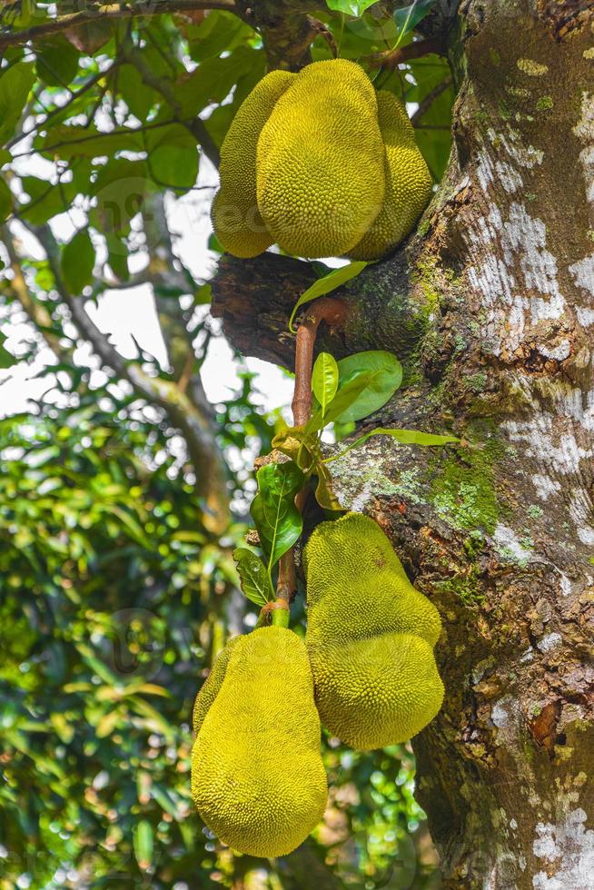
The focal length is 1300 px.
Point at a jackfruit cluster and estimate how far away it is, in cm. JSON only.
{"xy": [368, 637], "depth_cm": 192.5}
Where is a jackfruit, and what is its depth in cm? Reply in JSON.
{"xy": [259, 746], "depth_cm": 181.0}
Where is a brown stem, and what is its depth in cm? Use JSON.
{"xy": [303, 409], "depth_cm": 219.7}
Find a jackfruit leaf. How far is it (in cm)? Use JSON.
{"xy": [399, 438], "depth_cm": 205.7}
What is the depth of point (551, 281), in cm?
220.0
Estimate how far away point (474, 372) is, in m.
2.169
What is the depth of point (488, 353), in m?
2.161
